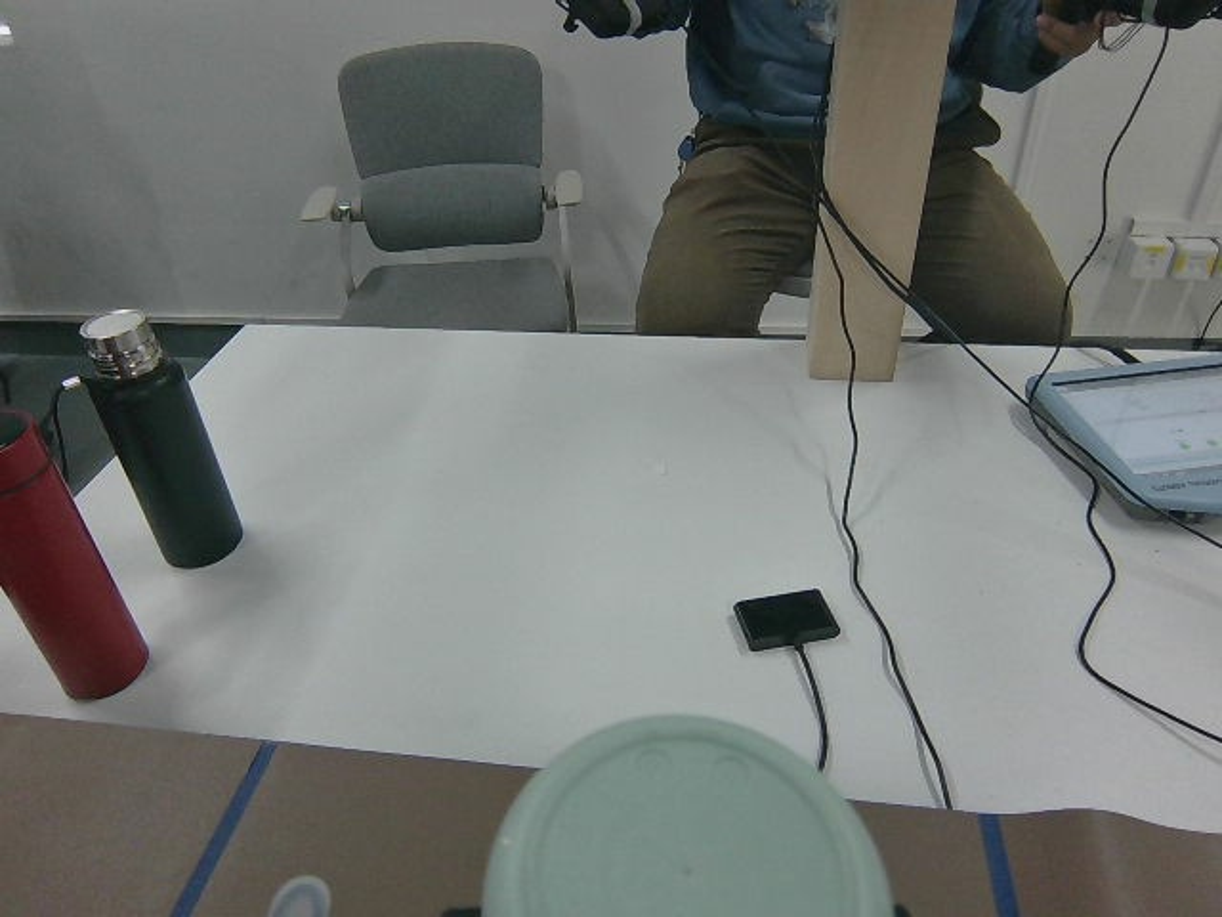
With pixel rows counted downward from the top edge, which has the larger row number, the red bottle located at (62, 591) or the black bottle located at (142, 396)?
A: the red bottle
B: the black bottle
A

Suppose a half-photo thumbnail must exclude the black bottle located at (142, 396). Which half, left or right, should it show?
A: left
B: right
B

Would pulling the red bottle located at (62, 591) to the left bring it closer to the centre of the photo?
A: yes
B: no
B

